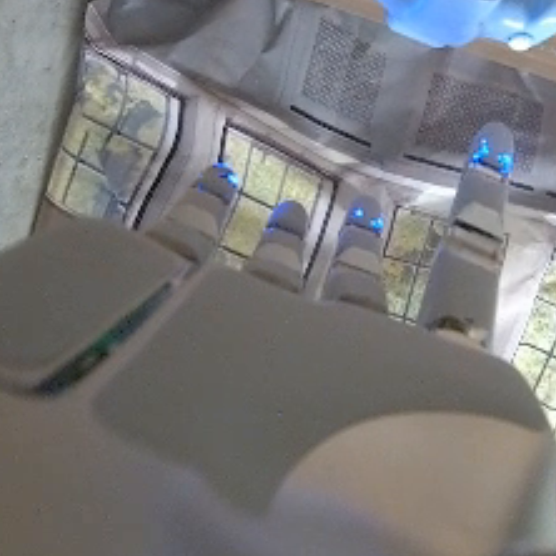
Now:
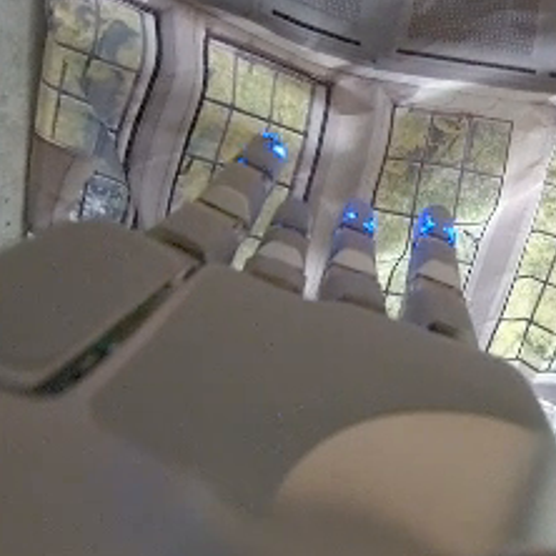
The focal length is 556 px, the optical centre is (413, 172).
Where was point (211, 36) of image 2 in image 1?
[230, 125]
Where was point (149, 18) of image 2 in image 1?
[174, 102]
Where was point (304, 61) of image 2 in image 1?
[315, 156]
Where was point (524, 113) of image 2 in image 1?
[520, 228]
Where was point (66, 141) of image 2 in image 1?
[76, 208]
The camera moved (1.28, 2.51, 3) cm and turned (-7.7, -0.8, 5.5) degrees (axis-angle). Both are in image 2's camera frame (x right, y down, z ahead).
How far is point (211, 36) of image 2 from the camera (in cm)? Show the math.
Same point in image 1: (230, 125)
Lens distortion: small, but non-square pixels can throw off triangulation
Estimated depth: about 71.7 cm
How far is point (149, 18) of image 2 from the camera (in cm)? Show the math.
Same point in image 1: (174, 102)
Lens distortion: small, but non-square pixels can throw off triangulation
Estimated depth: about 71.4 cm
